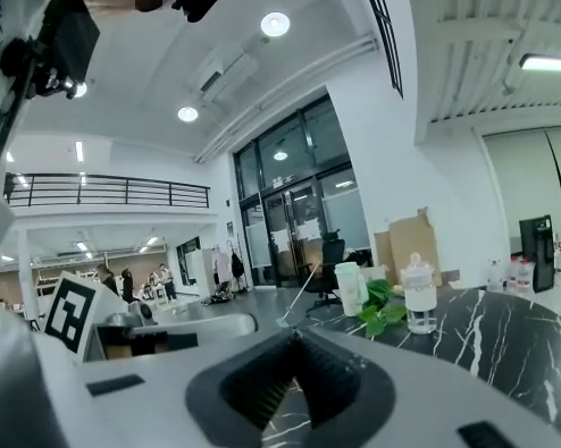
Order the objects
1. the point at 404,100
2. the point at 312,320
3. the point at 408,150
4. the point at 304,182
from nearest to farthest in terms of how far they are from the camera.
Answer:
the point at 312,320 → the point at 404,100 → the point at 408,150 → the point at 304,182

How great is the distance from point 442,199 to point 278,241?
11.693ft

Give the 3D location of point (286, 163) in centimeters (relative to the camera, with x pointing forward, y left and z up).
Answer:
(439.5, -15.1, 157.3)

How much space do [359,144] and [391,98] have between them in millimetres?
1166

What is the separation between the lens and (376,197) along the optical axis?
2.817 metres

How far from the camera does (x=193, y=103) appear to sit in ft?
12.955

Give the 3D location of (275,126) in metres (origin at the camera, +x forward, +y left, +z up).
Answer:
(4.544, 0.168, 2.741)

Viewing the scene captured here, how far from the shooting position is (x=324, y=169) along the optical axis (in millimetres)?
3667

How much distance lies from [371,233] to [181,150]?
621.4cm

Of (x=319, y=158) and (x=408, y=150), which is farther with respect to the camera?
(x=319, y=158)

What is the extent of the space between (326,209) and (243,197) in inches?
102.31

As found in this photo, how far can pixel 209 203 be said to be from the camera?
5647 millimetres

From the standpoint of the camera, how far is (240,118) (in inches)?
170.31

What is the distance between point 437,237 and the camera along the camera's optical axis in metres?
2.132

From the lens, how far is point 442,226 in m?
2.095

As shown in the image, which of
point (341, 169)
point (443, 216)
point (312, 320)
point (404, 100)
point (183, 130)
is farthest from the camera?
point (183, 130)

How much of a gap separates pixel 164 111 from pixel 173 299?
5557 millimetres

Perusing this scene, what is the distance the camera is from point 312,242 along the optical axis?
3808mm

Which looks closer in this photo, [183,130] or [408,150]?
[408,150]

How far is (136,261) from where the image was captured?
17.058 feet

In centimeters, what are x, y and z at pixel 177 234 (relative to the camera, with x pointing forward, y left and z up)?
(550.2, 355.9, -29.4)

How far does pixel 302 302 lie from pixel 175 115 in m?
5.677
